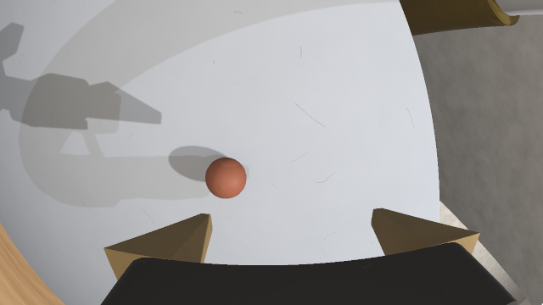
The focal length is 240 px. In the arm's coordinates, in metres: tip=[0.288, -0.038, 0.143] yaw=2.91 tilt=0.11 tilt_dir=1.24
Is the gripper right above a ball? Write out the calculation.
Ball: at (226, 178)
Where the gripper would land: (285, 150)
Offset right in the image ≈ -0.053 m
Offset up in the image ≈ -0.010 m
Image right, in the arm's axes = (cos(yaw), sin(yaw)) = (cos(2.91), sin(2.91)) = (-0.973, 0.230)
Image up, in the arm's axes = (-sin(yaw), cos(yaw)) = (-0.230, -0.973)
Move = offset right × image right + offset up × image up = -0.053 × (-0.973, 0.230) + (-0.010) × (-0.230, -0.973) = (0.054, -0.002) m
Goal = tip + move = (0.288, -0.038) + (0.054, -0.002) = (0.342, -0.040) m
Distance to move = √(0.054² + (-0.002)²) = 0.054 m
Lined up (within 0.02 m)? 0.054 ≥ 0.02, so no
